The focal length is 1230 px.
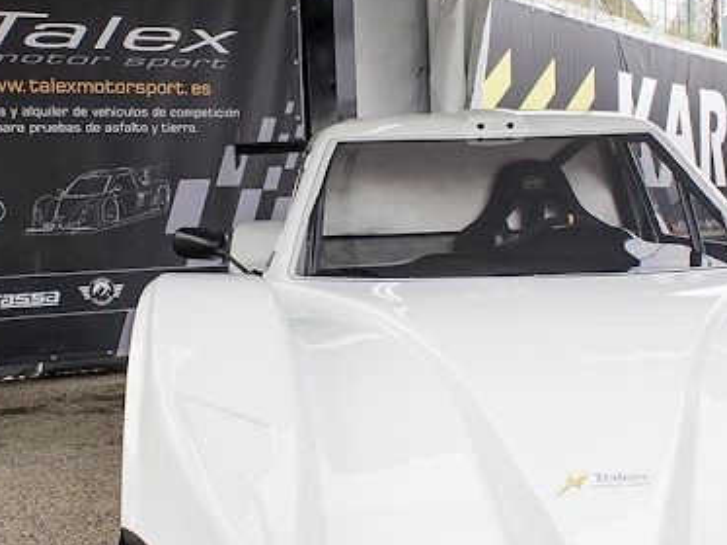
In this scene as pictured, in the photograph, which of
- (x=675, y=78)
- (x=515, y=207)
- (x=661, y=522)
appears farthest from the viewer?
(x=675, y=78)

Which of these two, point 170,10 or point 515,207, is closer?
point 515,207

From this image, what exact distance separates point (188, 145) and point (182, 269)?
748mm

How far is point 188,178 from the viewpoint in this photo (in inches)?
291

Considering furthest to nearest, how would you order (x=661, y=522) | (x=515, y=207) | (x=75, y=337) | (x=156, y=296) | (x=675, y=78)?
(x=675, y=78)
(x=75, y=337)
(x=515, y=207)
(x=156, y=296)
(x=661, y=522)

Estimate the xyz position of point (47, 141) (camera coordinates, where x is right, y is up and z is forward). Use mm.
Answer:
(-1778, 741, 6997)

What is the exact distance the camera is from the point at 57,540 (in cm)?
369

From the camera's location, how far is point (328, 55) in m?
7.59

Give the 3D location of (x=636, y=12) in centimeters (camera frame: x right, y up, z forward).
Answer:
(293, 279, 1309)

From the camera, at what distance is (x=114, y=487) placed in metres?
4.41

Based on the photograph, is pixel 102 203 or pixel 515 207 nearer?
pixel 515 207

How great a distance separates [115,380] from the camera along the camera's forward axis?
7014 mm

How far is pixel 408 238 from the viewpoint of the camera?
13.0 ft

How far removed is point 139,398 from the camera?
261 centimetres

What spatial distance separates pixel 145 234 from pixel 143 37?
45.3 inches

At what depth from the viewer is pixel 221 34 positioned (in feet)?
24.5

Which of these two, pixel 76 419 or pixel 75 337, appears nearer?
pixel 76 419

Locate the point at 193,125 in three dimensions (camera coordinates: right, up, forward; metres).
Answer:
(-1.01, 0.88, 7.41)

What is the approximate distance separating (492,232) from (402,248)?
0.96ft

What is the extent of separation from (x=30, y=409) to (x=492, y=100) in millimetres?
4444

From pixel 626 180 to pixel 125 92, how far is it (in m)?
3.80

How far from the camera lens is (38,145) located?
6975 mm

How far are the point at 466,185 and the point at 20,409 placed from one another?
10.3 ft
